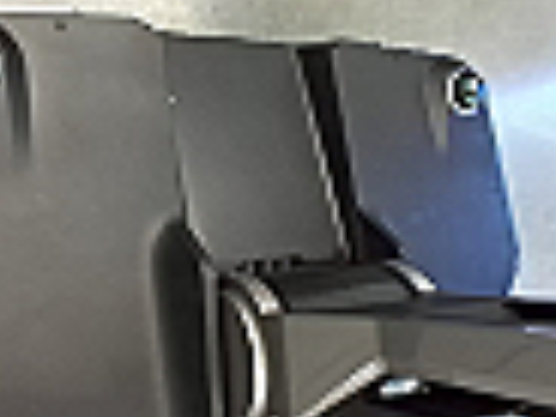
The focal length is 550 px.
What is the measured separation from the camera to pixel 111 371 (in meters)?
0.413

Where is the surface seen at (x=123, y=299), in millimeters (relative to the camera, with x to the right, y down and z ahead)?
(-125, 73, 429)

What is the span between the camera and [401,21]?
1.072m

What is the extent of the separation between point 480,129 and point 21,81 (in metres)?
0.524

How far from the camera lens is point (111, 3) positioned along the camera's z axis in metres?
0.773

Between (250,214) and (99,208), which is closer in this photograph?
(99,208)

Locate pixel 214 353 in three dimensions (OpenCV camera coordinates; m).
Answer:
(-0.050, 0.113, 0.419)

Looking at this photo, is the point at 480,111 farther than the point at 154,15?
No

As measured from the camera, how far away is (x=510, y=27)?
1.235m

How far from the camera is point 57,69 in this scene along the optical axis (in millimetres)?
443

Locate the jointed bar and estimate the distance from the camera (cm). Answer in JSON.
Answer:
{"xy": [341, 341], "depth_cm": 35.6}

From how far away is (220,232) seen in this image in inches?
20.50

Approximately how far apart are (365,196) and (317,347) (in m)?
0.255

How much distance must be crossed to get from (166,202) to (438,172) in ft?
1.099

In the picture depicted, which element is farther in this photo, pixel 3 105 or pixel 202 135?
pixel 202 135

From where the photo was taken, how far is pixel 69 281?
1.355 feet

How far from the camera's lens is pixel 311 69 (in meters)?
0.626

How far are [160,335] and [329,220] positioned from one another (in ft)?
0.764
